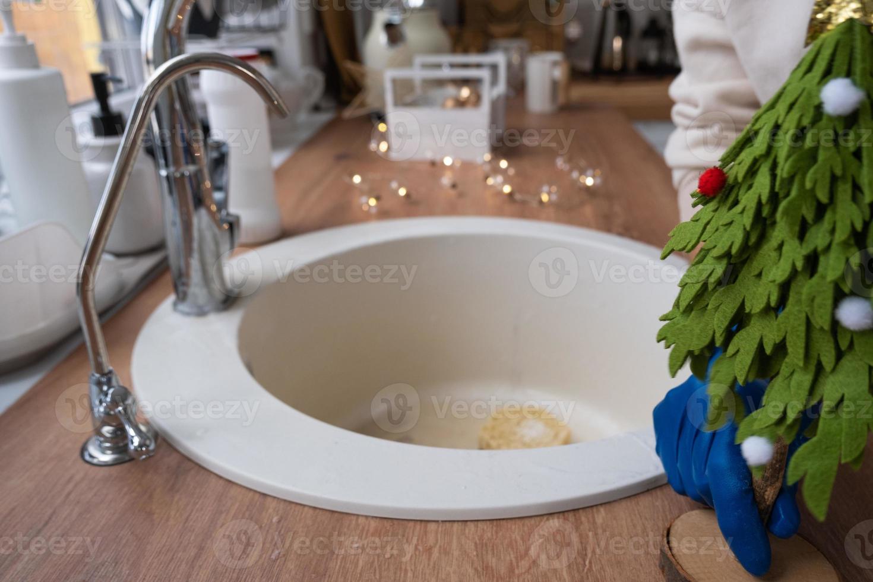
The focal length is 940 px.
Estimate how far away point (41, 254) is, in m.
0.725
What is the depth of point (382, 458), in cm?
60.6
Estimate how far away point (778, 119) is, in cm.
47.5
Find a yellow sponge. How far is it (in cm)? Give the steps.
Pixel: (523, 430)
Edges: (479, 431), (569, 429)
Size in pixels = √((569 - 479)² + (431 - 429)²) = 90 px
True size ≈ 8.2 cm
Depth = focal length · true size / size in pixels = 940 · 8.2 / 90 = 85.6 cm
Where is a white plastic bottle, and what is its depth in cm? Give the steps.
Pixel: (243, 150)
Edges: (233, 54), (263, 241)
Size in pixels = √((263 - 233)² + (241 - 54)²) = 189 px
True size ≈ 18.3 cm
Depth = focal length · true size / size in pixels = 940 · 18.3 / 189 = 91.0 cm
